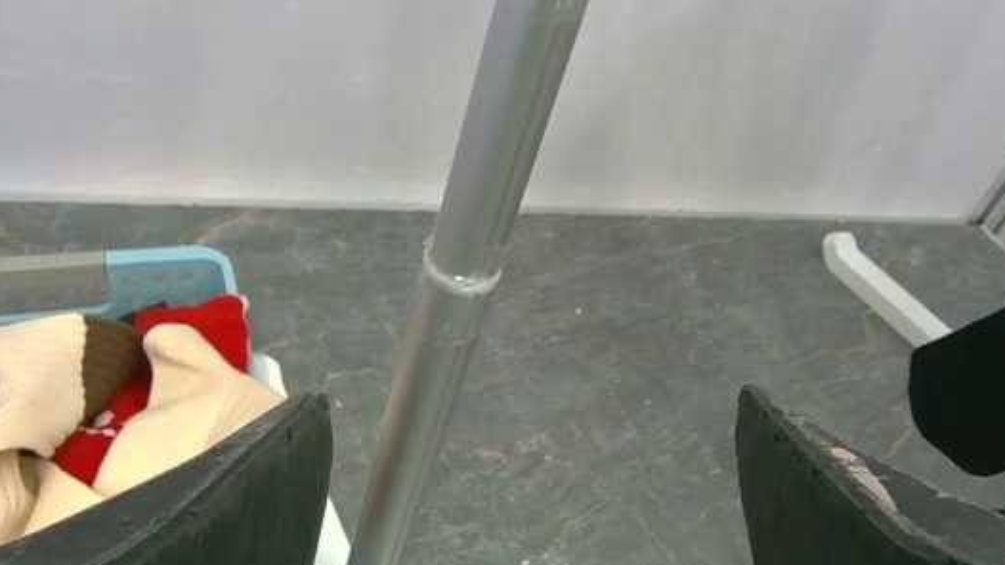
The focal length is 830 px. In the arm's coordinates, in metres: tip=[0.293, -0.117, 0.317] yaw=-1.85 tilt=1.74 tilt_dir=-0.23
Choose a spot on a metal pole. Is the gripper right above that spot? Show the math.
Metal pole: at (555, 16)
Going straight down, the gripper lands: below the image
Error right in the image ≈ -0.003 m
Error up in the image ≈ 0.094 m
Image right, in the arm's axes = (cos(yaw), sin(yaw)) = (cos(-1.85), sin(-1.85)) = (-0.276, -0.961)
Image up, in the arm's axes = (-sin(yaw), cos(yaw)) = (0.961, -0.276)
Move = error right * image right + error up * image up = -0.003 * (-0.276, -0.961) + 0.094 * (0.961, -0.276) = (0.091, -0.023) m
New position = tip + move = (0.293, -0.117) + (0.091, -0.023) = (0.384, -0.140) m
Distance to move = sqrt(0.091^2 + (-0.023)^2) = 0.094 m
Lined up (within 0.02 m)? 0.094 >= 0.02, so no
